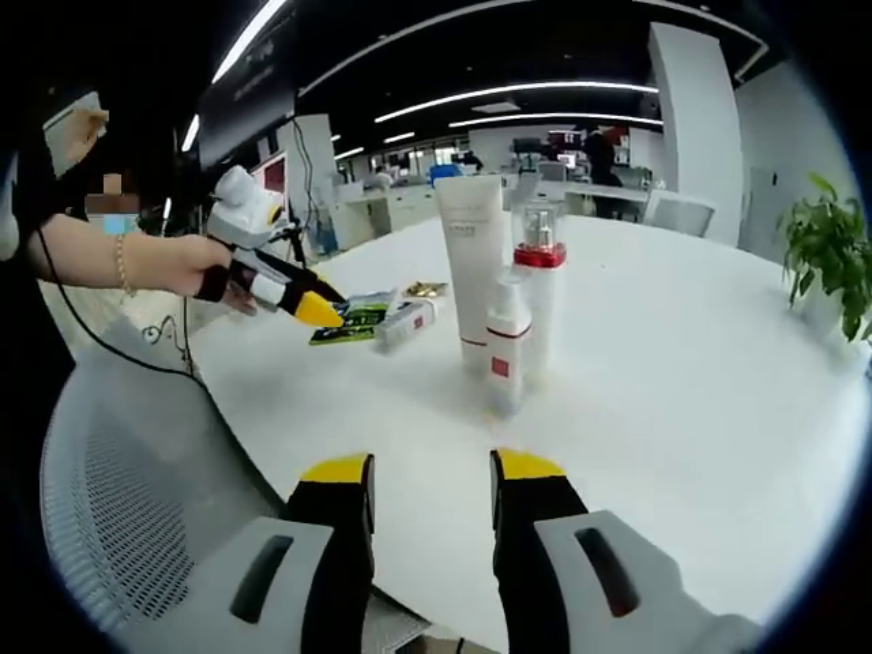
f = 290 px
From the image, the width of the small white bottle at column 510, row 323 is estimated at 1 in.
